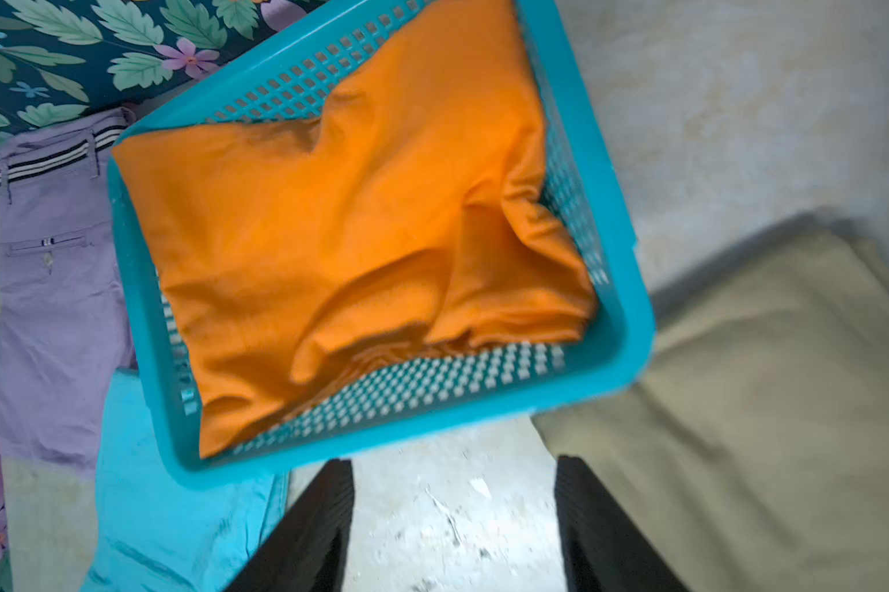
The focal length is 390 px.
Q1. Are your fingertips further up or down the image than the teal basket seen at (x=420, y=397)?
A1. down

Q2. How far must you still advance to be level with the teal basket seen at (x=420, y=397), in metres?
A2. 0.11

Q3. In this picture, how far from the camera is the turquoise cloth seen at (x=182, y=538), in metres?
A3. 0.38

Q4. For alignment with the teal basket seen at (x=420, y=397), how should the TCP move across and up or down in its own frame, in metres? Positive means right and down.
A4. -0.01, 0.08

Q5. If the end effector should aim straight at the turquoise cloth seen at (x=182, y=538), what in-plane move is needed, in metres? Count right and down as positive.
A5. -0.25, 0.31

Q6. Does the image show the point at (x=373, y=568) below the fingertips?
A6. yes

